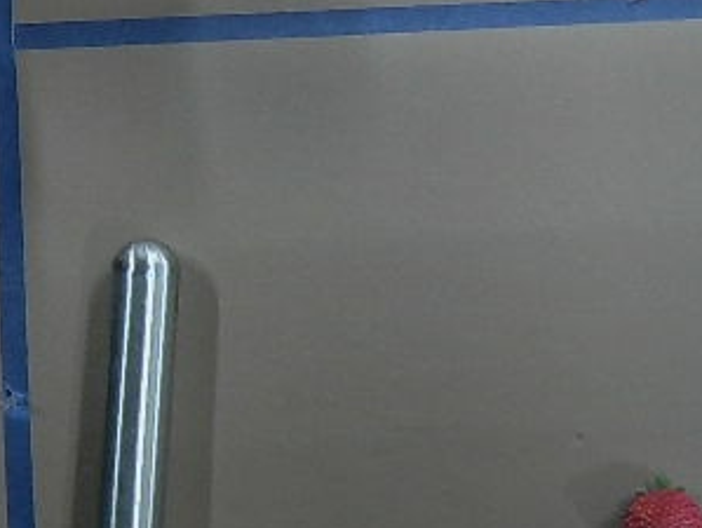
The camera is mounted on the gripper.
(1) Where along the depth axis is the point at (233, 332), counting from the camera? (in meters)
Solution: 0.406 meters
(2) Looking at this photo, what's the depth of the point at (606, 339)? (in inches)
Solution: 15.7 inches
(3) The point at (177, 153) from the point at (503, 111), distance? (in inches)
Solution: 4.8 inches
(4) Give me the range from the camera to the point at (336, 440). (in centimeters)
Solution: 40.5 centimeters
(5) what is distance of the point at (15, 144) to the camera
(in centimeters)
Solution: 41.0 centimeters
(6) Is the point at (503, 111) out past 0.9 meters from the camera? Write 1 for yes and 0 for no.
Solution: 0
